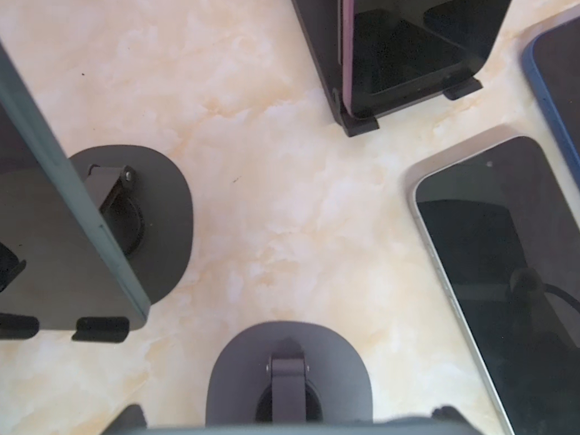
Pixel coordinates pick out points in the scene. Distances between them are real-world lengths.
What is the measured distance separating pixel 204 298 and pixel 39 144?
12.6 centimetres

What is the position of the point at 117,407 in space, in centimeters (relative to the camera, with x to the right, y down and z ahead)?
(-8.7, 8.9, 18.7)

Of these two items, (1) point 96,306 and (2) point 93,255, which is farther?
(1) point 96,306

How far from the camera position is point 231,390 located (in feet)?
0.613

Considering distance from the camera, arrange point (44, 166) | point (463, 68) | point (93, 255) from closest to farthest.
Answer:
point (44, 166) → point (93, 255) → point (463, 68)

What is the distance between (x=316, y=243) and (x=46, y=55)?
0.589 ft

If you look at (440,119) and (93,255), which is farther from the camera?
(440,119)

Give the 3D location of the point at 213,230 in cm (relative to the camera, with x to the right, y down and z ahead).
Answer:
(-4.1, 0.7, 19.6)

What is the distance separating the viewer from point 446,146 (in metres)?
0.200

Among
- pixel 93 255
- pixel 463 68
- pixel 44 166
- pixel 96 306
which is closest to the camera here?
pixel 44 166

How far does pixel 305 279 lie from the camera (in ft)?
0.634

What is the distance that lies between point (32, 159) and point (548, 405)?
225mm

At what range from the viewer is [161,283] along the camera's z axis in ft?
0.632

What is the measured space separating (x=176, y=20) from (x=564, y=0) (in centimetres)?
21.8

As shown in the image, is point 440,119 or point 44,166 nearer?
point 44,166

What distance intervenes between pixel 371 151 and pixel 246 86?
0.076 meters

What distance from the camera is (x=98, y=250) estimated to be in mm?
106

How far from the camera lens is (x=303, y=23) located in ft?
0.666

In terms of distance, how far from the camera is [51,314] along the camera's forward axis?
13.8cm

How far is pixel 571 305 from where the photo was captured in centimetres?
18.2

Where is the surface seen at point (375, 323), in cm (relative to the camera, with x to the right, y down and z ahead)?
(4.3, 5.0, 19.1)

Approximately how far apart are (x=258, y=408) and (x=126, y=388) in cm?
6.7

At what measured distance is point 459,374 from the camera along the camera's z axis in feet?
0.616
